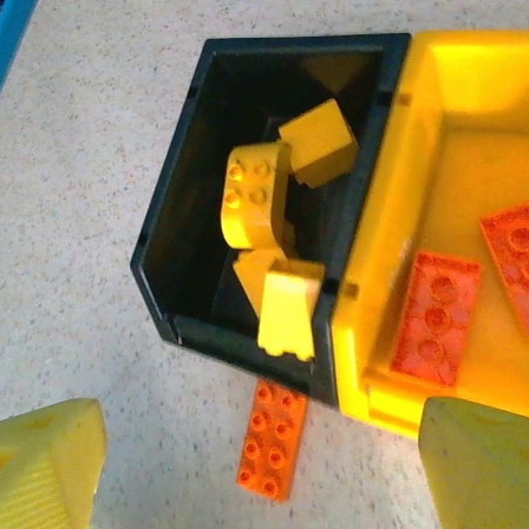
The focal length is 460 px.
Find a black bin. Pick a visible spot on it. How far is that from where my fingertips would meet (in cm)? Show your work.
Where the fingertips would meet: at (261, 422), depth ~ 9.3 cm
Black bin: at (250, 85), depth ~ 28.6 cm
Forward = object depth - fingertip depth = 28.6 - 9.3 = 19.3 cm
Right of the fingertips ~ -0.4 cm
Down from the fingertips ~ -13.7 cm
Total distance = sqrt(forward**2 + right**2 + down**2) = sqrt(19.3**2 + (-0.4)**2 + (-13.7)**2) = 23.7 cm
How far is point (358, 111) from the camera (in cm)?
27.6
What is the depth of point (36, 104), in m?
0.473
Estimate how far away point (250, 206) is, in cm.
25.8
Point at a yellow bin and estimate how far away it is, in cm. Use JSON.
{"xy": [487, 106], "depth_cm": 23.2}
